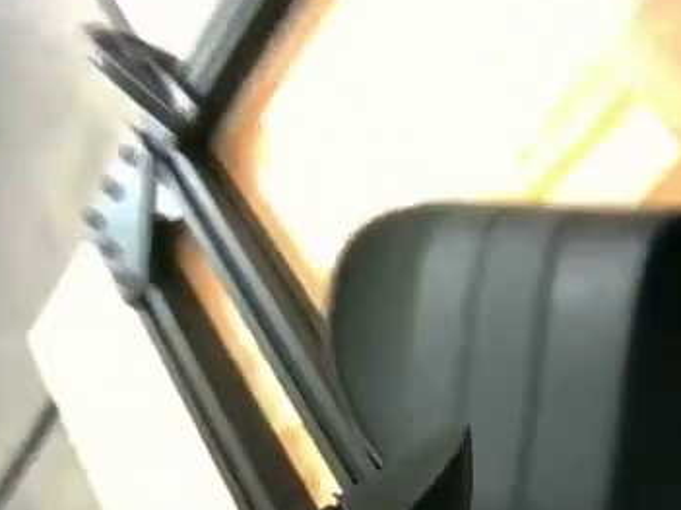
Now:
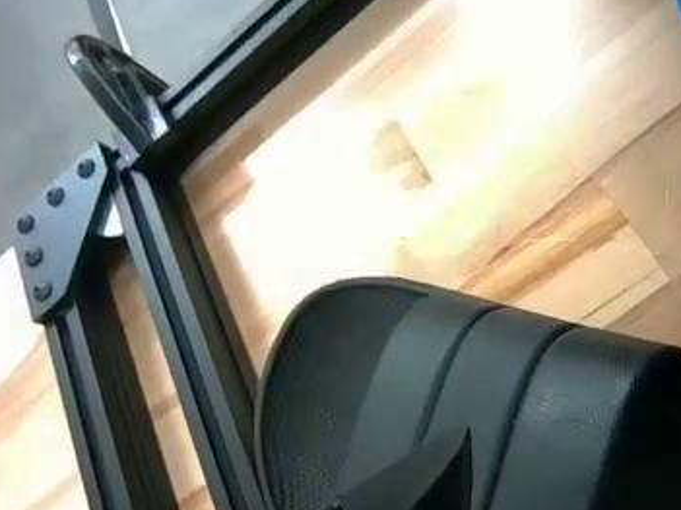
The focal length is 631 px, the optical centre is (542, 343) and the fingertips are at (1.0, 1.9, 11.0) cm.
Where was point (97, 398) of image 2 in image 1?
[196, 368]
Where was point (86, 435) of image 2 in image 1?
[195, 402]
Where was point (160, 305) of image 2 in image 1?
[226, 273]
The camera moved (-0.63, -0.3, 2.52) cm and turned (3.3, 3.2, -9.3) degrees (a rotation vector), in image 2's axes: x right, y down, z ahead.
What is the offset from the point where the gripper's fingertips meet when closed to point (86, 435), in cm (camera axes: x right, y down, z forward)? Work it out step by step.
Same point in image 1: (195, 402)
Lens distortion: too large to triangulate
Depth by eye ≈ 25.8 cm
Right of the camera ≈ -18.9 cm
Down from the camera ≈ 3.8 cm
Offset = (right, down, depth) - fingertips = (-18.9, 3.8, 25.8) - (1.0, 1.9, 11.0) = (-19.9, 1.9, 14.8) cm
Would the fingertips close on that exact spot? no
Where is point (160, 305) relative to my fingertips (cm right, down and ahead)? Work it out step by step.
Same point in image 1: (226, 273)
Lens distortion: too large to triangulate
Depth by eye ≈ 25.7 cm
Right of the camera ≈ -15.8 cm
Down from the camera ≈ -1.6 cm
Offset = (right, down, depth) - fingertips = (-15.8, -1.6, 25.7) - (1.0, 1.9, 11.0) = (-16.8, -3.5, 14.7) cm
Would the fingertips close on that exact spot? no
